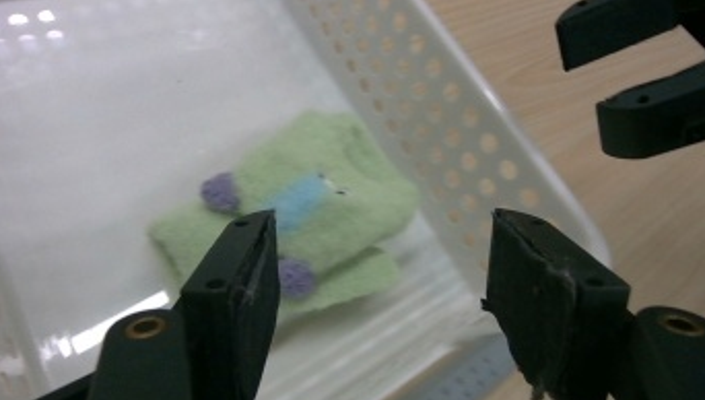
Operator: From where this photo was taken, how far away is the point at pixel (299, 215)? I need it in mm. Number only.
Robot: 176
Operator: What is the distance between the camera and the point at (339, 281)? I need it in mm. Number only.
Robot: 188
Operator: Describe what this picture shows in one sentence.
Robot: A fuzzy green fabric item with purple and blue details lies in a white plastic basket on a wooden surface, with dark gripper fingers in the foreground.
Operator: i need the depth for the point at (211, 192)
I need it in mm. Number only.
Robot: 179
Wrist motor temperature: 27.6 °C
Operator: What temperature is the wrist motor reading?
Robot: The wrist motor is reading 27.6 °C.
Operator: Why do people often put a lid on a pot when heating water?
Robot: A lid keeps heat in, so the water boils faster.
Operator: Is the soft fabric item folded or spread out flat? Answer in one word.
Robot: Folded
